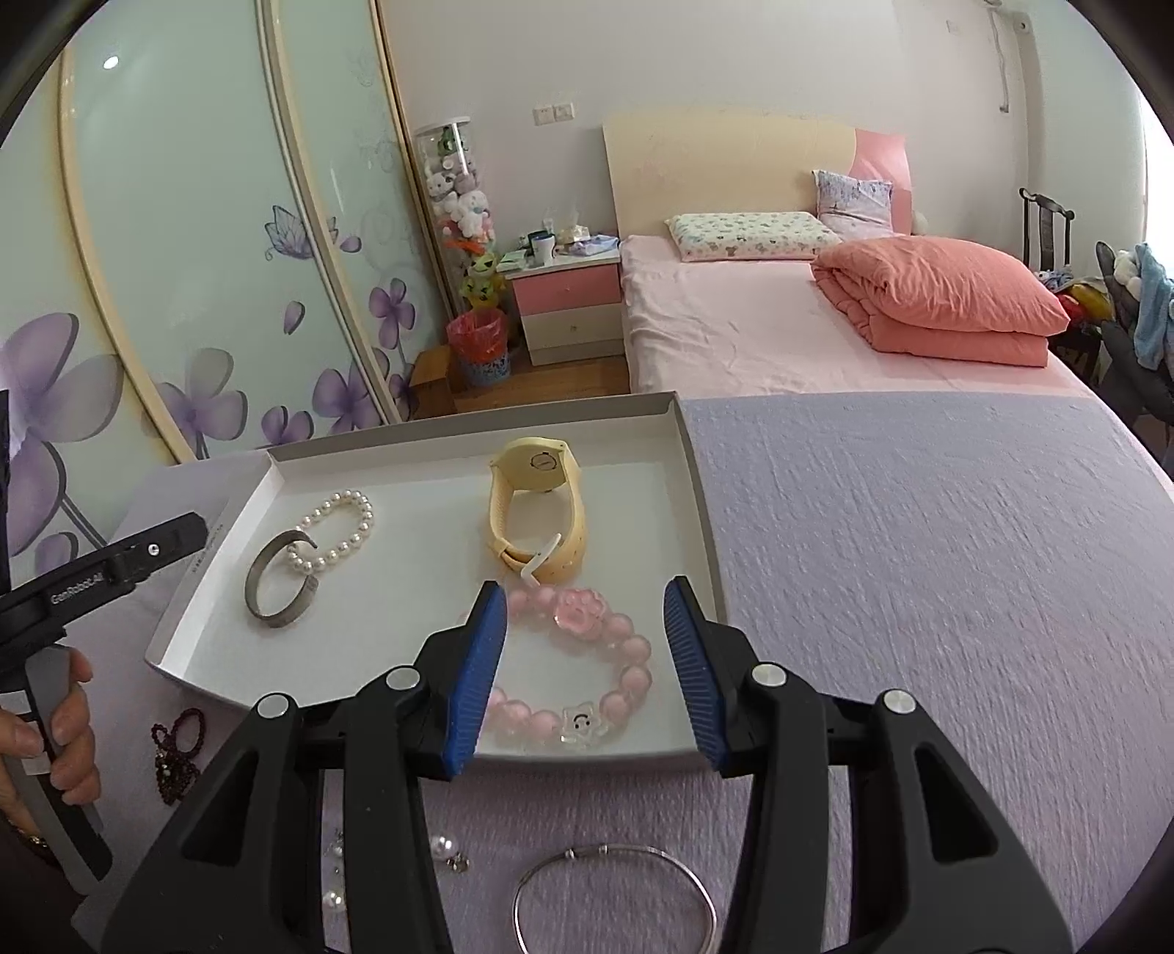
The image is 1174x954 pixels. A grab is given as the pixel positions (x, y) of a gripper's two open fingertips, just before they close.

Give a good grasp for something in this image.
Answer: [[270, 586], [341, 528]]

